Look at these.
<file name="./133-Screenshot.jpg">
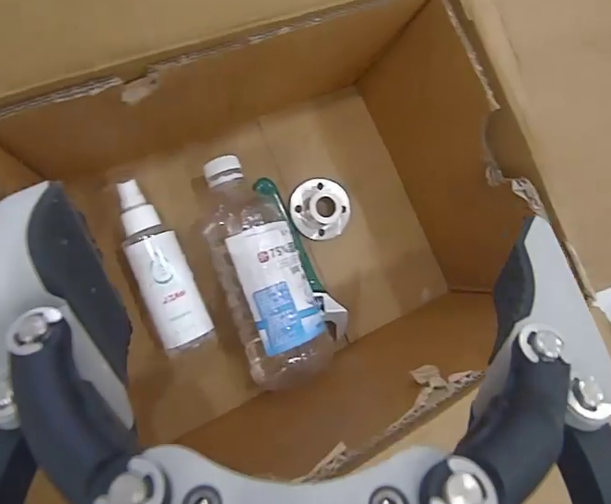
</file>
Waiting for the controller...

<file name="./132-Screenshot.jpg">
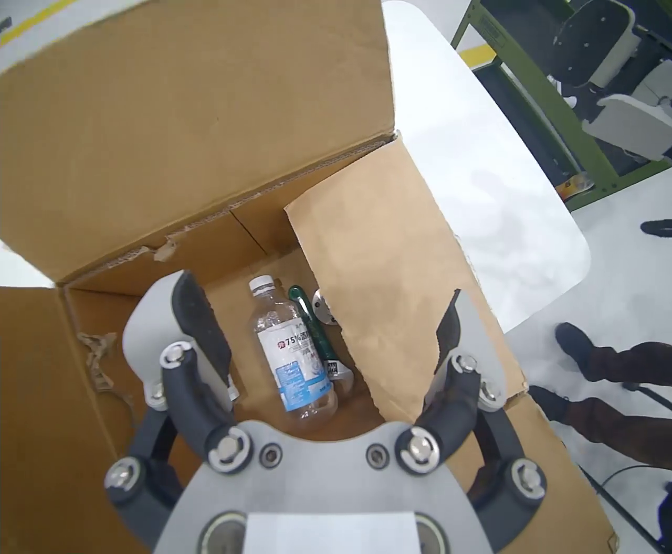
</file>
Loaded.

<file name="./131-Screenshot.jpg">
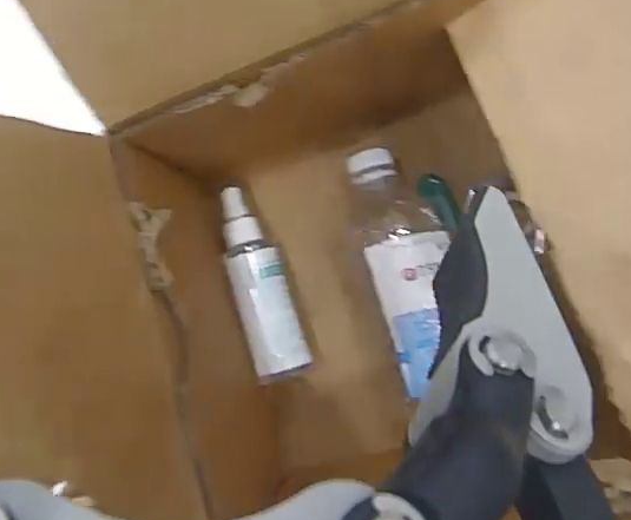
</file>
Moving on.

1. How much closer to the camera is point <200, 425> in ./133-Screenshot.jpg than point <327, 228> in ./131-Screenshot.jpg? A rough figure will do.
7 cm
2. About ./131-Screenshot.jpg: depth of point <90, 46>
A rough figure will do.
Approximately 26 cm
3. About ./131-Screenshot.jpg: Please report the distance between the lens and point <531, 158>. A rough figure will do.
Approximately 30 cm
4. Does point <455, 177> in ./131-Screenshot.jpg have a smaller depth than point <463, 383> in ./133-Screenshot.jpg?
Nope
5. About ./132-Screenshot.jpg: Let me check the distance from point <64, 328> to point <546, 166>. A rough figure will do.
Approximately 141 cm
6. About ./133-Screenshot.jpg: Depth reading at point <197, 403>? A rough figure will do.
Approximately 37 cm
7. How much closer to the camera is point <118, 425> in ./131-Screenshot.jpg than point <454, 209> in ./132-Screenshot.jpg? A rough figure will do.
12 cm
